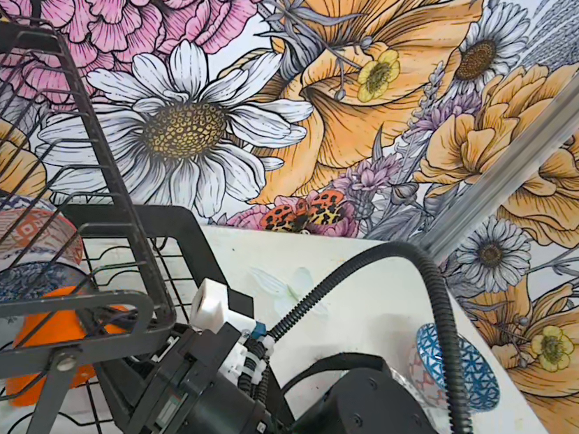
I'm trying to figure out how much farther back point <453, 205> is than the orange-and-white patterned bowl at <16, 236>. Any idea in inches? No need to be exact.
Answer: 23
Are the camera and the blue-and-white floral bowl at <24, 281> separated by more than 20 inches? Write 1 for yes and 0 for no.
Answer: 0
Which is further into the scene, point <508, 181> or point <172, 255>?
Answer: point <508, 181>
What depth would a depth sensor at the camera report for point <90, 66> in inches? No need to be exact.
Answer: 19
Point <10, 247> — depth in inches? No need to be exact.
Answer: 14
Compute the depth of point <252, 364> in camera coordinates. In inches, please. No need to be exact.
Answer: 13
Can you tell how far point <230, 147> is from the camera in inches? No need to be exact.
Answer: 25
